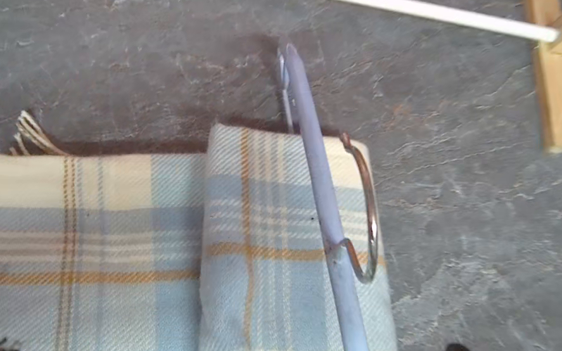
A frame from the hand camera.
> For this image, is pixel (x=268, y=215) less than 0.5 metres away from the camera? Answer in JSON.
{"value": true}
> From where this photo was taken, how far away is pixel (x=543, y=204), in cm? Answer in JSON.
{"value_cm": 40.5}
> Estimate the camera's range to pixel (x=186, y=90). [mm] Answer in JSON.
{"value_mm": 375}
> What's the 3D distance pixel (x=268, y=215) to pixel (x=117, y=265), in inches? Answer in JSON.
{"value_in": 4.4}
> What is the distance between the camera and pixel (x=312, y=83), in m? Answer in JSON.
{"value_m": 0.402}
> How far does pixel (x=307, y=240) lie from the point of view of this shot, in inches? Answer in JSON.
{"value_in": 12.5}
